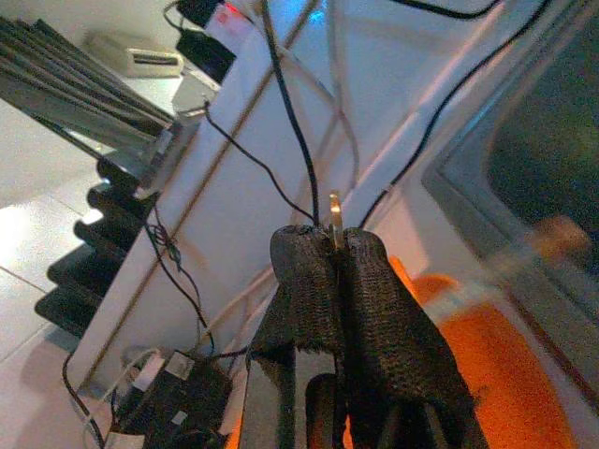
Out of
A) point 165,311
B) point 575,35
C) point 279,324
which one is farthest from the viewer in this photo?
point 165,311

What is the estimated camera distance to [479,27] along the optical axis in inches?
15.60

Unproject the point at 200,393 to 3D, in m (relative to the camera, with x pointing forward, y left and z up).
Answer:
(0.548, 0.147, -0.239)

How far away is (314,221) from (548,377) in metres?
0.32

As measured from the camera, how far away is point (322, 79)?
0.43 m

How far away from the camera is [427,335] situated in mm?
64

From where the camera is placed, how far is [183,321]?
0.60 metres

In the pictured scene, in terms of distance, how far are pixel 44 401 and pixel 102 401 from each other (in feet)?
0.30

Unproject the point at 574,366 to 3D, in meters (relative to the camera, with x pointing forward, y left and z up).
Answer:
(0.158, -0.113, -0.057)

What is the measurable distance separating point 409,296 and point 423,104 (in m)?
0.42

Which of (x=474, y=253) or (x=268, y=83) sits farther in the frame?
(x=268, y=83)

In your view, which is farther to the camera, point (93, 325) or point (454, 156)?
point (93, 325)

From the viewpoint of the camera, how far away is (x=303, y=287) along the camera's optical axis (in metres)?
0.07

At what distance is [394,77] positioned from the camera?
1.411 feet

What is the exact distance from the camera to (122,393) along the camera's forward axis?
0.63 metres

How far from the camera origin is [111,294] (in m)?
0.59

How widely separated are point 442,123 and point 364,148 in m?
0.09
